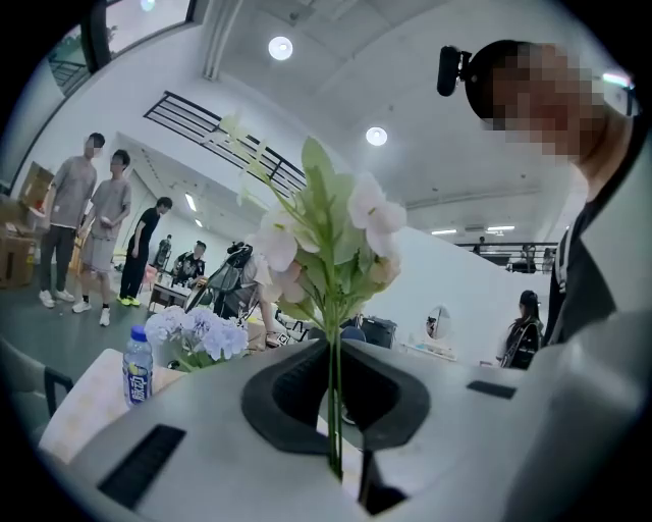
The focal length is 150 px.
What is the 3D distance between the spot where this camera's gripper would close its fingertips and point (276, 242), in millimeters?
81

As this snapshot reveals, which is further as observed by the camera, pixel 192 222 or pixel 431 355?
pixel 192 222

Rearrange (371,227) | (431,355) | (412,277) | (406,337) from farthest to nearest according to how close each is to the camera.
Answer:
(412,277) > (406,337) > (431,355) > (371,227)

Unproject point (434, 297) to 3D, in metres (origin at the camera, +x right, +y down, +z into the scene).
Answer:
(1.924, 0.627, 2.438)

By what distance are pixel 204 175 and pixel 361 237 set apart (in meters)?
3.230

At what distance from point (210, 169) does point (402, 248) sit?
13.862 ft

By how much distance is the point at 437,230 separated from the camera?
6.110m

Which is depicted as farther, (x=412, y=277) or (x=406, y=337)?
(x=412, y=277)

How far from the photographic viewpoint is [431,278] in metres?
2.613

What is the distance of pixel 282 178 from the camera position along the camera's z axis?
308.8cm

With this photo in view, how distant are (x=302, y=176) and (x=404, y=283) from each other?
3.385m

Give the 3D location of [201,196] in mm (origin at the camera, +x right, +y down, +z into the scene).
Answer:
(-3256, -1704, 3075)

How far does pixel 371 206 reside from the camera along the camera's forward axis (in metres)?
0.095

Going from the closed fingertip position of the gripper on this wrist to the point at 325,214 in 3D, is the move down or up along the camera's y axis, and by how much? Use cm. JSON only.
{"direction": "up", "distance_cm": 8.6}

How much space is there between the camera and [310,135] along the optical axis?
3.584 m

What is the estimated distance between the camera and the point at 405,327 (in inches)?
100.24

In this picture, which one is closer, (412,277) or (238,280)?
(238,280)

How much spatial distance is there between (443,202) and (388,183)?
88.08 inches

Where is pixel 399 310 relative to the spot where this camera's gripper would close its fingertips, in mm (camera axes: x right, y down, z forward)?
(1393, 887, 2684)

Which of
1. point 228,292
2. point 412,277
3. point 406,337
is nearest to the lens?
point 228,292

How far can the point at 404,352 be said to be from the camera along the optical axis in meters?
2.180

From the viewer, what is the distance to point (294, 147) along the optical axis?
128.65 inches

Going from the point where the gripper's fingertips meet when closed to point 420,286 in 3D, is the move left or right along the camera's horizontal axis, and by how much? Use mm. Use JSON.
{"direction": "right", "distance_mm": 1770}

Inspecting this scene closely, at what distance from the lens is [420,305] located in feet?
8.402

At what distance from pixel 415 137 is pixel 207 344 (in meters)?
5.013

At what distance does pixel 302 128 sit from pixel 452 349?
5.927 metres

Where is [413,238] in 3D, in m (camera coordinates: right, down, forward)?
(1.952, -0.573, 3.267)
